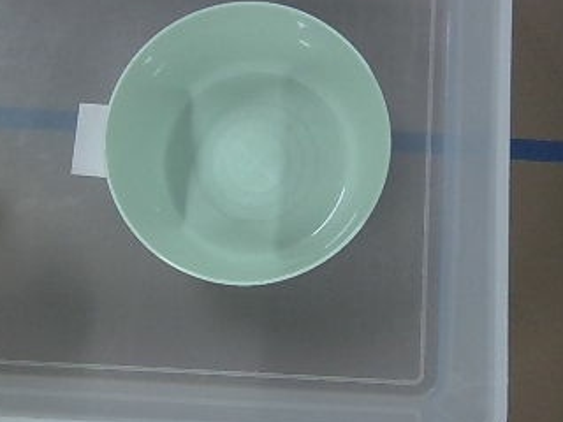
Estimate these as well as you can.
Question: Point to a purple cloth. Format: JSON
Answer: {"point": null}

Question: Which is nearer to the camera, would you say: point (21, 382) or the frosted box at (472, 340)? Format: JSON
Answer: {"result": "frosted box at (472, 340)"}

Question: Checking: how far is the pale grey-green bowl at (252, 145) from my camera right now? (Unit: inches) Format: JSON
Answer: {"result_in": 15.3}

Question: How far away from the viewer does point (433, 125) sit? (Unit: inches) Format: JSON
Answer: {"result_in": 15.2}

